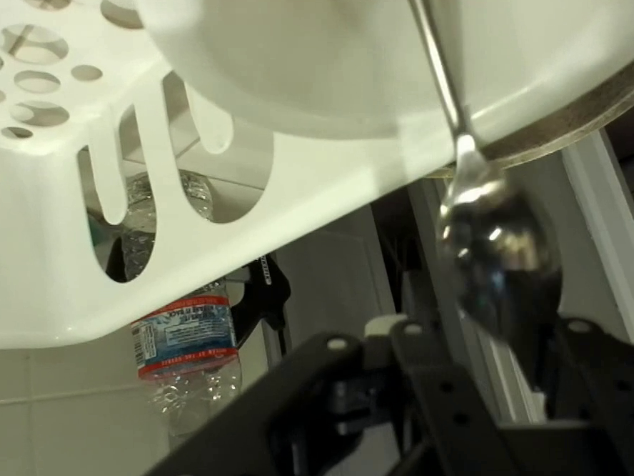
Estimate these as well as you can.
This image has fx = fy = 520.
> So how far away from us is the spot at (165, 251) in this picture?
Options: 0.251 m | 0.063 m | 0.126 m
0.251 m
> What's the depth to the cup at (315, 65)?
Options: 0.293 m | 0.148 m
0.148 m
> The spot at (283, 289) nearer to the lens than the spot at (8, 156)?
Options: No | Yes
No
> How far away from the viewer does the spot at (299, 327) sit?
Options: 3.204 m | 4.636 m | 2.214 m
2.214 m
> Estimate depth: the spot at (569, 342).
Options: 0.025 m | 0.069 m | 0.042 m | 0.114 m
0.114 m
